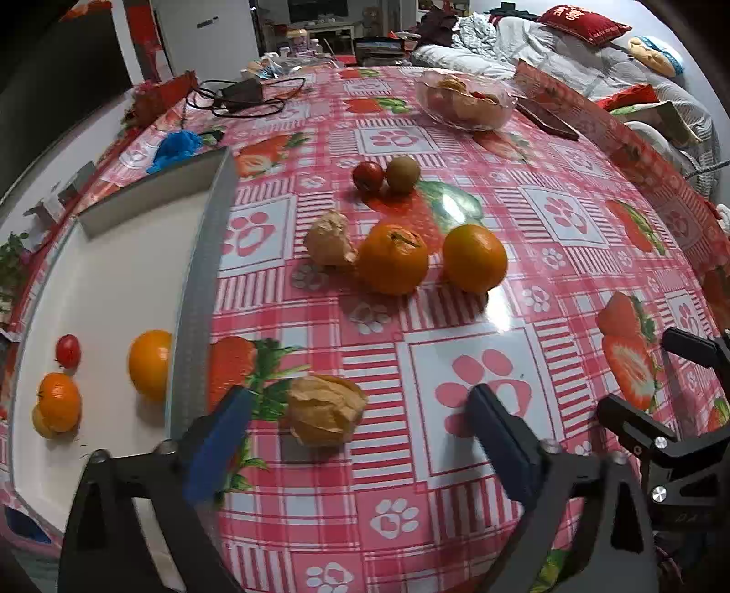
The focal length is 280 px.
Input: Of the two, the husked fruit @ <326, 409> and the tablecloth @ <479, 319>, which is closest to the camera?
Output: Going with the husked fruit.
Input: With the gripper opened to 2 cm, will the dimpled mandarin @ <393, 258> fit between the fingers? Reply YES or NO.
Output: NO
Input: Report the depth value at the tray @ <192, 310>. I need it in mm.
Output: I'd say 116 mm.
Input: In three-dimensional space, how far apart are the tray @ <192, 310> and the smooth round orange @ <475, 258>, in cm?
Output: Best guess: 13.5 cm.
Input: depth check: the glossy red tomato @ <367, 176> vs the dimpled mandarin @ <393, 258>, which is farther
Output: The glossy red tomato, it's more distant.
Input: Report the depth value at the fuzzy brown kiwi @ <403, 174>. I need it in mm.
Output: Roughly 172 mm.
